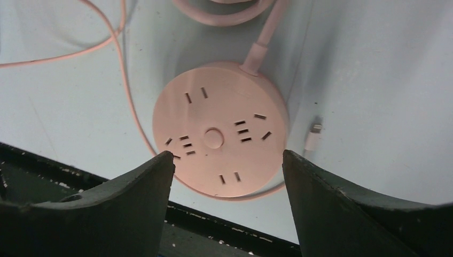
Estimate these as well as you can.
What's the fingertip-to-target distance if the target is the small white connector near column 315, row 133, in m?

0.069 metres

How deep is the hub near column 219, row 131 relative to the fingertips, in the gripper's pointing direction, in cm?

1.9 centimetres

